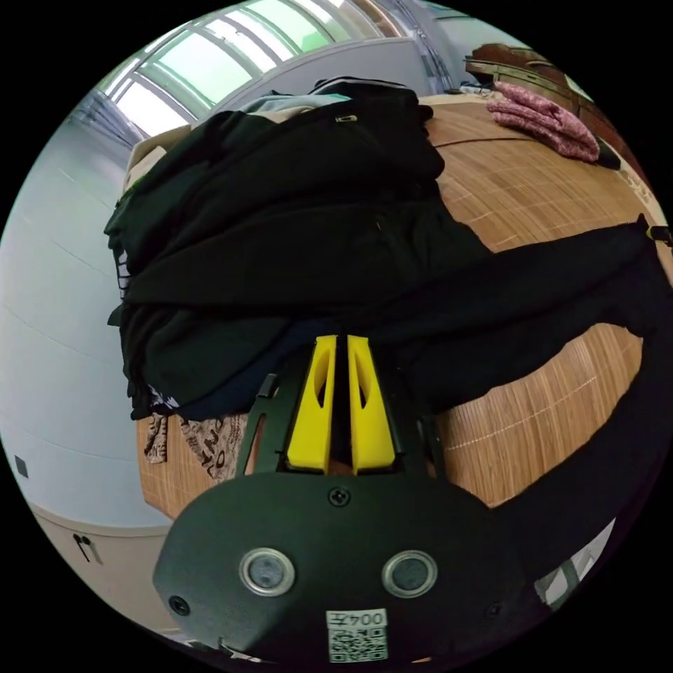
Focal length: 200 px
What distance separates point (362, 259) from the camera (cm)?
Depth: 15.0cm.
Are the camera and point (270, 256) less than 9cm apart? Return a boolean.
False
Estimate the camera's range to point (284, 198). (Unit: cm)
Close to 14.9cm.
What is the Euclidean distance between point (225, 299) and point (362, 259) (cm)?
Approximately 12.0cm.
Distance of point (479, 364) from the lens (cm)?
Somewhere near 14.7cm.
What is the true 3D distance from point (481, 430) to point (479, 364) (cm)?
That's roughly 6.0cm.
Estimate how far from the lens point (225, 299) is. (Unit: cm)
Somewhere near 15.2cm.
